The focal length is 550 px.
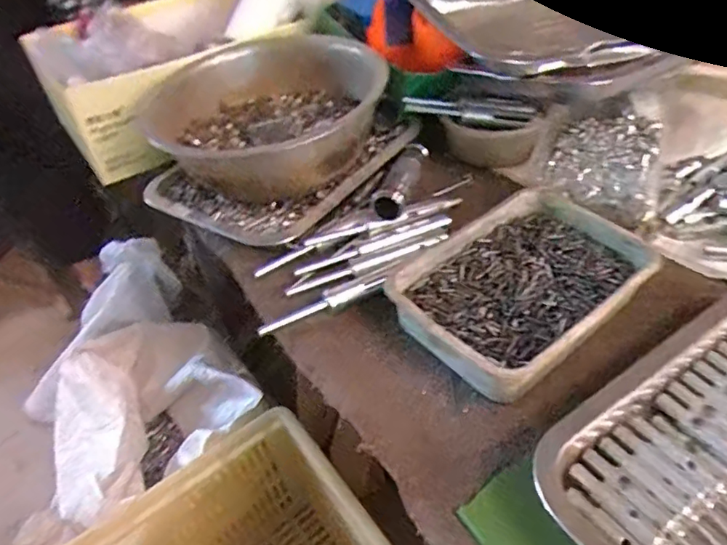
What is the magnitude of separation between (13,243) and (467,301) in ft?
3.523

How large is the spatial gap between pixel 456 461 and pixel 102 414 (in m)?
0.642

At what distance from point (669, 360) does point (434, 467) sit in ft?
0.517

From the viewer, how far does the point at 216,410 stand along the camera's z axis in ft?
2.774

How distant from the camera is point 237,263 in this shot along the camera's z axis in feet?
1.582

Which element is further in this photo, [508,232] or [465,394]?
[508,232]

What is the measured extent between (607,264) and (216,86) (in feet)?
1.324

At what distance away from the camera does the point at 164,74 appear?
518 mm

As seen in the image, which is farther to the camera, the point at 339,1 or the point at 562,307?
the point at 339,1

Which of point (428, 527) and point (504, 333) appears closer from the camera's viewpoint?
point (428, 527)

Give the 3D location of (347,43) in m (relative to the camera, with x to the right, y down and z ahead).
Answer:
(-0.016, -0.217, 0.519)

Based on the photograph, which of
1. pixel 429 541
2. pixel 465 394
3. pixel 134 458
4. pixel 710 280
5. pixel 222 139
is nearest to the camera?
pixel 429 541

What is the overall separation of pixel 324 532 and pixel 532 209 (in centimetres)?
61.0

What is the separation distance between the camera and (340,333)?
41.0cm

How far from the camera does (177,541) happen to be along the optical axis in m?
0.747

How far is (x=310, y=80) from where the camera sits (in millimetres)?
583

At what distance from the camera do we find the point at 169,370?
948 mm

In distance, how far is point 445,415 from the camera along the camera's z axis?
359 mm

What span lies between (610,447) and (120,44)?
1.851 feet

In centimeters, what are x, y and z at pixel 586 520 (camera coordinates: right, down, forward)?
(11.2, 12.5, 27.5)

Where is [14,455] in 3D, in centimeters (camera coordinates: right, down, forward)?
(-68.6, 36.0, 107.5)

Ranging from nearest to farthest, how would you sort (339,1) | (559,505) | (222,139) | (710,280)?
(559,505) < (710,280) < (222,139) < (339,1)

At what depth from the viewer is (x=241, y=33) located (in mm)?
592
